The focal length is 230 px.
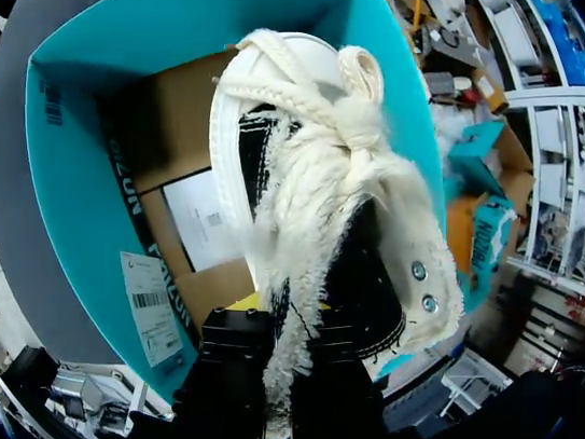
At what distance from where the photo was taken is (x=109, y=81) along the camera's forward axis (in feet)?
0.502

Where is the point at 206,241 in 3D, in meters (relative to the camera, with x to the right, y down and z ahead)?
(-0.105, 0.027, 0.265)

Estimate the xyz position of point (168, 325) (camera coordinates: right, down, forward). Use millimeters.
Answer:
(-134, 119, 205)

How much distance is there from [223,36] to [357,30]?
0.138 meters

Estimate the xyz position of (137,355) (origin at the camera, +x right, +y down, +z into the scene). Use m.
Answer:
(-0.125, 0.116, 0.131)

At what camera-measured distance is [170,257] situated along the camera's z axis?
256 millimetres

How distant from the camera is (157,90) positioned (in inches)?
8.05

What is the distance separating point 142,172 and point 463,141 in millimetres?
1456

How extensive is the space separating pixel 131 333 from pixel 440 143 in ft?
4.645

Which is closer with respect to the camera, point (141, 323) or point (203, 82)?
point (141, 323)

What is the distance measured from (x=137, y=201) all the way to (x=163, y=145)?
73 millimetres

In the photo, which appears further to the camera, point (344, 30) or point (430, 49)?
point (430, 49)

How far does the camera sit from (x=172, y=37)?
14.1 cm

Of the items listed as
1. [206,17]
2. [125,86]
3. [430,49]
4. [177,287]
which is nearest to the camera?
[206,17]

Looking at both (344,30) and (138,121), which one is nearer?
(344,30)

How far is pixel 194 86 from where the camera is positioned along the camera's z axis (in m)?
0.217

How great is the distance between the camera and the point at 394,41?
122mm

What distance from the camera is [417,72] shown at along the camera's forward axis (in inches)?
4.88

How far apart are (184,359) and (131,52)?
1.086 feet

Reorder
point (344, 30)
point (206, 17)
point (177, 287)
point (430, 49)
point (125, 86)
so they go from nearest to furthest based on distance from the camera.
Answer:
point (206, 17) → point (344, 30) → point (125, 86) → point (177, 287) → point (430, 49)

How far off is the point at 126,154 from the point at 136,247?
0.114m

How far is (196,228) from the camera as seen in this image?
259 millimetres

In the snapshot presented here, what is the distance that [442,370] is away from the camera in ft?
2.416
